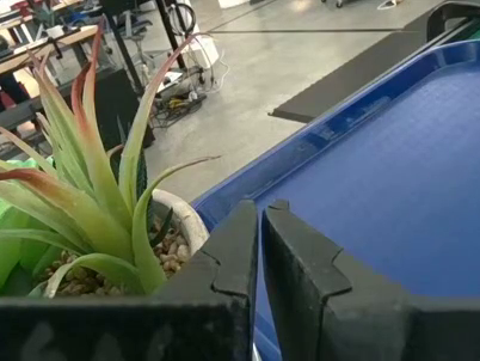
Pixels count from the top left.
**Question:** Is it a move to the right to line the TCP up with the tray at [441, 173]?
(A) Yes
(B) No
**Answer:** (A) Yes

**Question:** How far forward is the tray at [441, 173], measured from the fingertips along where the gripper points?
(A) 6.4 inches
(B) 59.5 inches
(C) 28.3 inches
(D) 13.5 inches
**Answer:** (A) 6.4 inches

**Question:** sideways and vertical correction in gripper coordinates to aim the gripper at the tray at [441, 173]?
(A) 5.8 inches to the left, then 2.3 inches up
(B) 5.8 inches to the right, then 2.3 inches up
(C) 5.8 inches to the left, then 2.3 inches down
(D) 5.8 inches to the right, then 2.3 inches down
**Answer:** (D) 5.8 inches to the right, then 2.3 inches down

